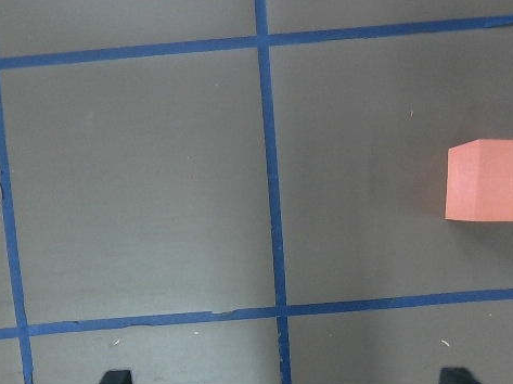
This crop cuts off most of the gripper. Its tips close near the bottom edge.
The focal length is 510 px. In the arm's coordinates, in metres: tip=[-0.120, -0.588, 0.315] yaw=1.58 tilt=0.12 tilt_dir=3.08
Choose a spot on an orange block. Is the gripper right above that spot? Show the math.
Orange block: pixel (498, 178)
Going straight down, the gripper lands at: (266, 272)
Offset right in the picture ≈ 0.181 m
Offset up in the picture ≈ 0.078 m
Picture right, in the arm's axes = (cos(yaw), sin(yaw)) = (cos(1.58), sin(1.58)) = (-0.009, 1.000)
Picture up, in the arm's axes = (-sin(yaw), cos(yaw)) = (-1.000, -0.009)
Move = offset right * picture right + offset up * picture up = 0.181 * (-0.009, 1.000) + 0.078 * (-1.000, -0.009) = (-0.080, 0.180) m
Goal = tip + move = (-0.120, -0.588) + (-0.080, 0.180) = (-0.200, -0.408) m
Length of the move = sqrt((-0.080)^2 + 0.180^2) = 0.197 m
Lined up (within 0.02 m)? 0.197 >= 0.02, so no
